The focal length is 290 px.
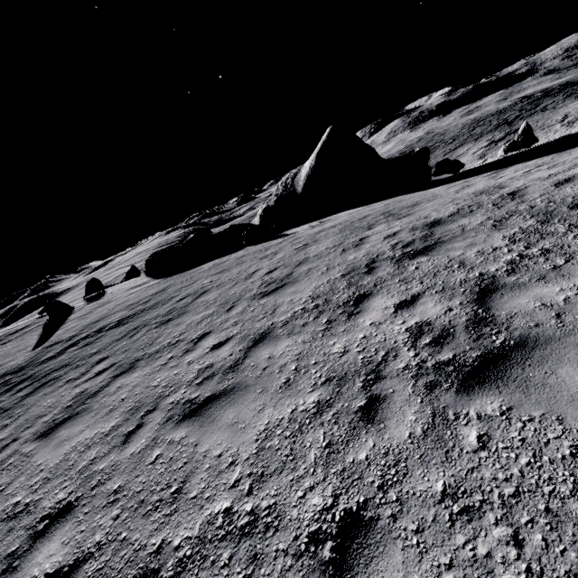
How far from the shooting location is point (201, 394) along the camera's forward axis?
5141mm

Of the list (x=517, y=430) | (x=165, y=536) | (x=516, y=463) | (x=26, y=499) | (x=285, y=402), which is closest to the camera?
(x=516, y=463)

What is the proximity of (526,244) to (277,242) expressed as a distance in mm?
10842

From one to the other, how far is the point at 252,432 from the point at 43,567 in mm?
2734

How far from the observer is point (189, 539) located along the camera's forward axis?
292cm

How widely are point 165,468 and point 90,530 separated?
99 cm

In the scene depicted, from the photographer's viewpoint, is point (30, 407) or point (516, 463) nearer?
point (516, 463)

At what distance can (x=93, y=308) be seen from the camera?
58.8 ft

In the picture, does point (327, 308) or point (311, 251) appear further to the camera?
point (311, 251)

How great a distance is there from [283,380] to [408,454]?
7.11 ft

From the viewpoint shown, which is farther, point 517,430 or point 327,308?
point 327,308

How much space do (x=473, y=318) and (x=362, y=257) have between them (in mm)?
4095

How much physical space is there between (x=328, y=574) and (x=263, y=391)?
8.08 feet

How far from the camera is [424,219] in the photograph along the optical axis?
8.84 m

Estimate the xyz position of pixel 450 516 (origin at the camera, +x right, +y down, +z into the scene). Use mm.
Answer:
(1253, 1765, 2246)

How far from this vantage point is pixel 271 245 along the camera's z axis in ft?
47.9

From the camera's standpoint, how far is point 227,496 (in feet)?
10.4

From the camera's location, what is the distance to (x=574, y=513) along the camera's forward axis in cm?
198

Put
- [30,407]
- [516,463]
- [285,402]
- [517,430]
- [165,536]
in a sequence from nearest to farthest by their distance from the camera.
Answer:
[516,463] → [517,430] → [165,536] → [285,402] → [30,407]

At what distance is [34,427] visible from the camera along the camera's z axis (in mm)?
6758

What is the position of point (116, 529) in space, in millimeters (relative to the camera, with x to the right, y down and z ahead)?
(-2014, 2817, 3383)

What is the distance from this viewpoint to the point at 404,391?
135 inches

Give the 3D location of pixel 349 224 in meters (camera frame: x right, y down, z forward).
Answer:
(2.58, -2.78, 12.43)
